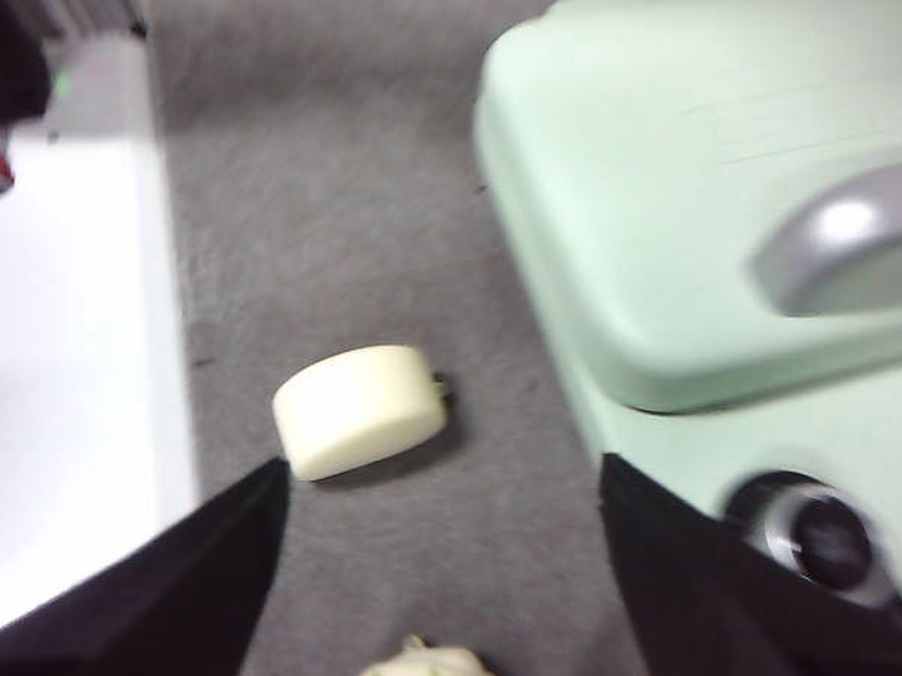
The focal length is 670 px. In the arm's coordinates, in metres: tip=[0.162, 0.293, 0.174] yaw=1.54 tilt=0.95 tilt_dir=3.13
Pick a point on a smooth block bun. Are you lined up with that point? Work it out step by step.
Smooth block bun: at (361, 408)
Spot straight below the gripper: (447, 615)
Error right in the picture ≈ -0.031 m
Error up in the picture ≈ 0.062 m
Picture right, in the arm's axes = (cos(yaw), sin(yaw)) = (cos(1.54), sin(1.54)) = (0.031, 1.000)
Picture up, in the arm's axes = (-sin(yaw), cos(yaw)) = (-1.000, 0.031)
Move = error right × picture right + error up × picture up = -0.031 × (0.031, 1.000) + 0.062 × (-1.000, 0.031) = (-0.063, -0.029) m
New position = tip + move = (0.162, 0.293) + (-0.063, -0.029) = (0.099, 0.264) m
Distance to move = √((-0.063)² + (-0.029)²) = 0.069 m
Lined up (within 0.02 m)? 0.069 ≥ 0.02, so no
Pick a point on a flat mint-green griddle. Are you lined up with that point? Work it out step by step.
Flat mint-green griddle: at (670, 187)
Spot straight below the gripper: (447, 615)
Error right in the picture ≈ 0.074 m
Error up in the picture ≈ 0.116 m
Picture right, in the arm's axes = (cos(yaw), sin(yaw)) = (cos(1.54), sin(1.54)) = (0.031, 1.000)
Picture up, in the arm's axes = (-sin(yaw), cos(yaw)) = (-1.000, 0.031)
Move = error right × picture right + error up × picture up = 0.074 × (0.031, 1.000) + 0.116 × (-1.000, 0.031) = (-0.114, 0.078) m
New position = tip + move = (0.162, 0.293) + (-0.114, 0.078) = (0.048, 0.371) m
Distance to move = √((-0.114)² + 0.078²) = 0.138 m
Lined up (within 0.02 m)? 0.138 ≥ 0.02, so no
